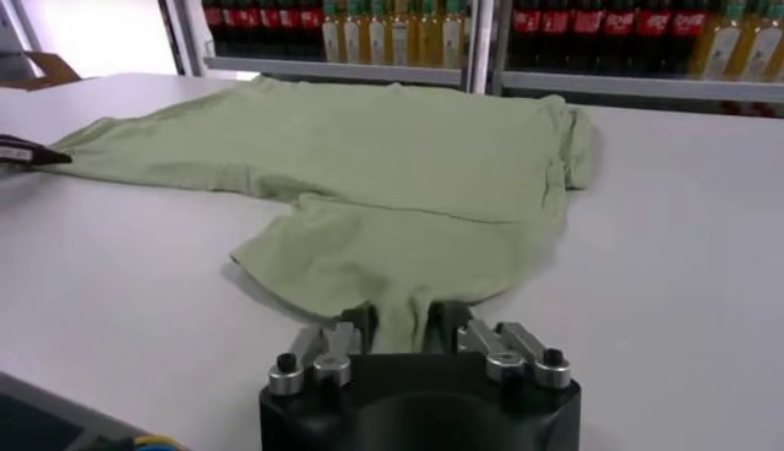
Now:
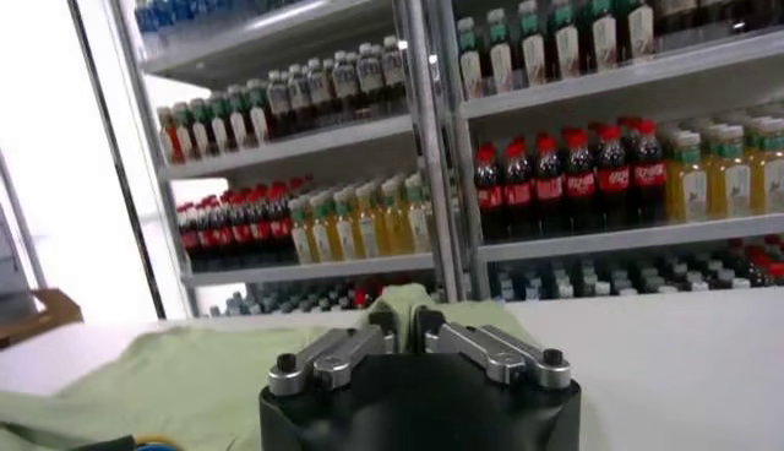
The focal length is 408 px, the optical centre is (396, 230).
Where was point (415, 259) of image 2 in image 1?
[442, 73]
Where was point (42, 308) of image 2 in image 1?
[40, 74]
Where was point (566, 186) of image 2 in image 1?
[604, 22]
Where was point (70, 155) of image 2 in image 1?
out of view
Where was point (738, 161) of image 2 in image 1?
[774, 24]
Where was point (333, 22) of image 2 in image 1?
out of view
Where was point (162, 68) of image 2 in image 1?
out of view
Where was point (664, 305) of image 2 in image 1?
[660, 119]
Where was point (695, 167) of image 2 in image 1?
[733, 23]
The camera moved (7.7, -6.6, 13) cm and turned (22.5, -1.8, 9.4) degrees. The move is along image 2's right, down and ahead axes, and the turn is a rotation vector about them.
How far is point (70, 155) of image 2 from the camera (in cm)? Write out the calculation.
In image 1: out of view, so can't triangulate
Depth by eye ~ 229.9 cm
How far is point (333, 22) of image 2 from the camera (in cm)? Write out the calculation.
In image 1: out of view, so can't triangulate
Depth by eye ~ 115.9 cm
